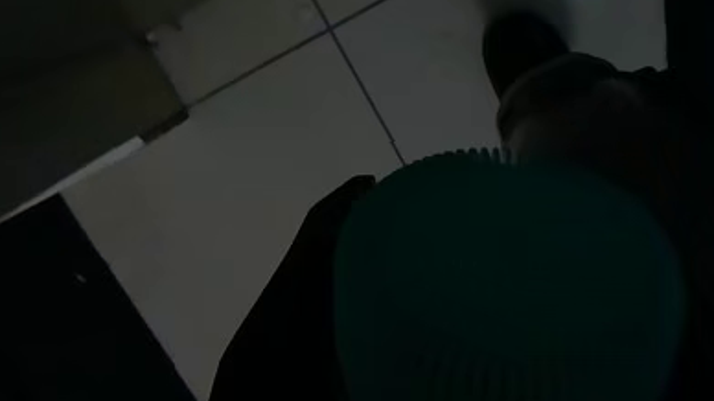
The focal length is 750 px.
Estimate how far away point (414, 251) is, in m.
0.071
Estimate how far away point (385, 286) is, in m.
0.069
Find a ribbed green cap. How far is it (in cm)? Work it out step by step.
Location: (510, 297)
Edge pixels: (335, 299), (671, 361)
Size in pixels = √((671 − 335)² + (361 − 299)²) = 342 px
Physical size ≈ 3.1 cm
Depth = focal length × physical size / size in pixels = 750 × 3.1 / 342 = 6.8 cm
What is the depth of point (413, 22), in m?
0.619
